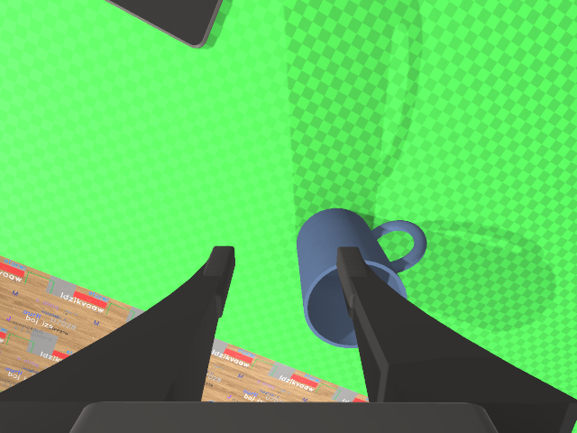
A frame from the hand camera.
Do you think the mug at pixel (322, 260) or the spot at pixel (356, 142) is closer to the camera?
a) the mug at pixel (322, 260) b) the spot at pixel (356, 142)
a
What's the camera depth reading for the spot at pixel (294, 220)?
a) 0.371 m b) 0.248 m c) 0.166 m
a
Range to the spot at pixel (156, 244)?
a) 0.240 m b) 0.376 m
b
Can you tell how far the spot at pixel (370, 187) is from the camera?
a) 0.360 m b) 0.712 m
a
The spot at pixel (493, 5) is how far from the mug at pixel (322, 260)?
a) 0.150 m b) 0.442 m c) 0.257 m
c
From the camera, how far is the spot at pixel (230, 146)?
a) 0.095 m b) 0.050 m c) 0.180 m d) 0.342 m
d
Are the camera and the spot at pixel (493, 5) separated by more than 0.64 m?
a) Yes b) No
b
